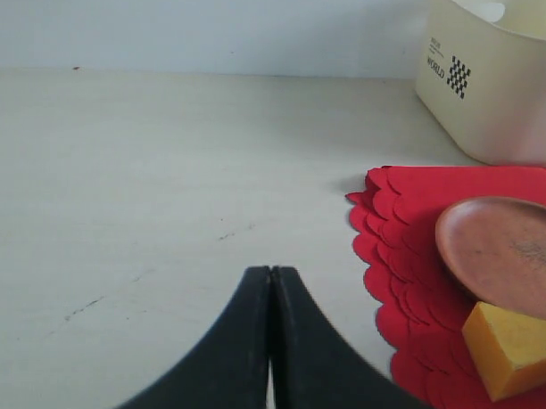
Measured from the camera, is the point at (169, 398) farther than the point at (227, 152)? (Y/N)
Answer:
N
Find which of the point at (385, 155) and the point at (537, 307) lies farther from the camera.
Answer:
The point at (385, 155)
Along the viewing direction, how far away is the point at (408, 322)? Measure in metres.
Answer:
Roughly 0.314 meters
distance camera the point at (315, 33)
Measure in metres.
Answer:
Roughly 0.633 meters
